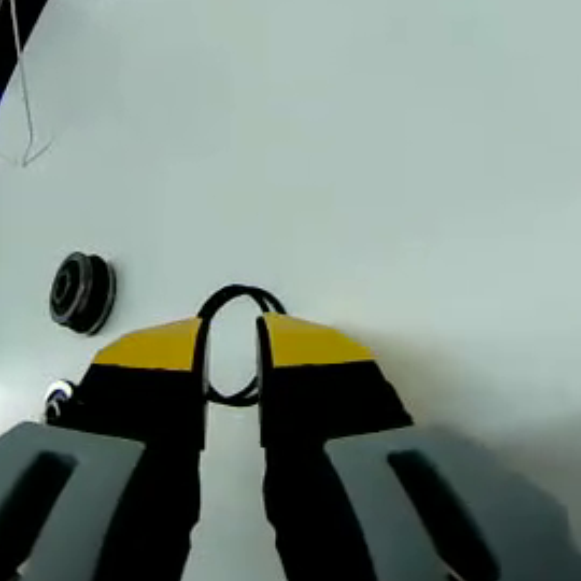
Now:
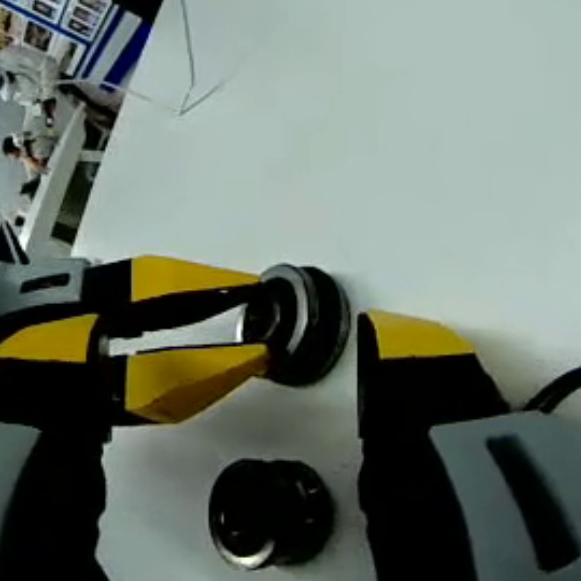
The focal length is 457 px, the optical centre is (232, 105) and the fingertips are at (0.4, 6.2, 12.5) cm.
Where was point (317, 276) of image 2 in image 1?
[96, 262]
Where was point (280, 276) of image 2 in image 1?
[74, 260]
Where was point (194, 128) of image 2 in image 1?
[36, 174]
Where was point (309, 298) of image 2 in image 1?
[86, 277]
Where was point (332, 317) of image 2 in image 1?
[101, 290]
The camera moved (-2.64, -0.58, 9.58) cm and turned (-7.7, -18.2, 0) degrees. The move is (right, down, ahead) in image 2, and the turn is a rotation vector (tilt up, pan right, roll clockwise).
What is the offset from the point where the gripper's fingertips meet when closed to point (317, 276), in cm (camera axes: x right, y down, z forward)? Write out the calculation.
Match in image 1: (96, 262)
Lens distortion: too large to triangulate
Estimated depth ≈ 14.1 cm
Right of the camera ≈ 2.8 cm
Down from the camera ≈ 5.6 cm
From the fingertips = (right, down, depth) − fingertips = (2.8, 5.6, 14.1) − (0.4, 6.2, 12.5) = (2.4, -0.6, 1.6) cm
Is that point where the fingertips would close? no
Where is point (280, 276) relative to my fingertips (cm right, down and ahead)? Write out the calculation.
Match in image 1: (74, 260)
Lens distortion: too large to triangulate
Estimated depth ≈ 14.6 cm
Right of the camera ≈ 1.6 cm
Down from the camera ≈ 5.8 cm
From the fingertips = (right, down, depth) − fingertips = (1.6, 5.8, 14.6) − (0.4, 6.2, 12.5) = (1.2, -0.4, 2.1) cm
Is that point where the fingertips would close? no
